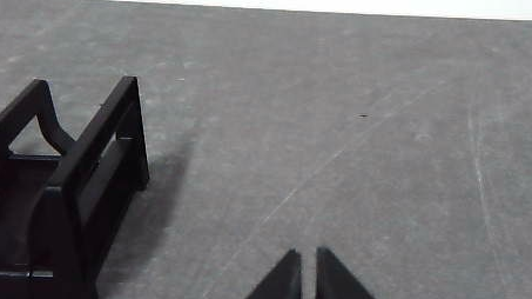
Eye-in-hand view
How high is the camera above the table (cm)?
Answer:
22
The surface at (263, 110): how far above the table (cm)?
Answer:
0
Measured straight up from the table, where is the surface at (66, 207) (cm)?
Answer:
7
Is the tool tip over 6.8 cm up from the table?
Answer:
yes
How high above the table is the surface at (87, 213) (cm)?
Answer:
4
